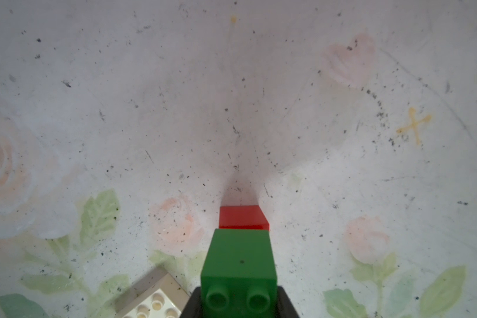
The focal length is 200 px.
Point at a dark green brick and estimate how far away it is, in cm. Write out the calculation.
Position in the image: (239, 280)
Opposite edges: (201, 285), (276, 287)
Size in the image = sqrt((276 - 201)**2 + (287 - 285)**2) = 75 px
Physical size ~ 3.1 cm
Distance from the camera = focal length * physical size / size in the image = 200 * 3.1 / 75 = 8.3 cm
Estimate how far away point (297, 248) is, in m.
0.166
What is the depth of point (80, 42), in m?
0.139
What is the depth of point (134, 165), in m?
0.154
